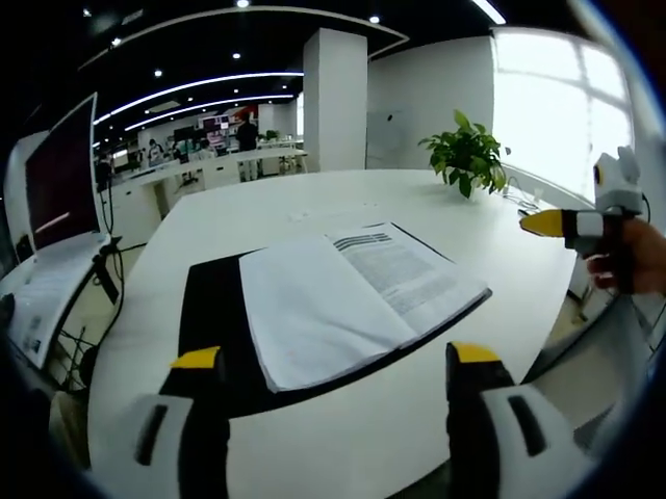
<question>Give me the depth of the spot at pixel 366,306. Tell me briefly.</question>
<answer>The camera sees the spot at pixel 366,306 at a depth of 0.292 m.</answer>
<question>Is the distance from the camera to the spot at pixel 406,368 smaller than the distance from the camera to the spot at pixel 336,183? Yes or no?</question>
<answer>yes</answer>
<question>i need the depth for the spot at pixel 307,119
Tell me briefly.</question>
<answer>The distance from the camera to the spot at pixel 307,119 is 2.700 m.</answer>
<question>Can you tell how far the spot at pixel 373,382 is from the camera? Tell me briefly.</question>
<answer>Looking through the camera, the spot at pixel 373,382 is about 0.203 m away.</answer>
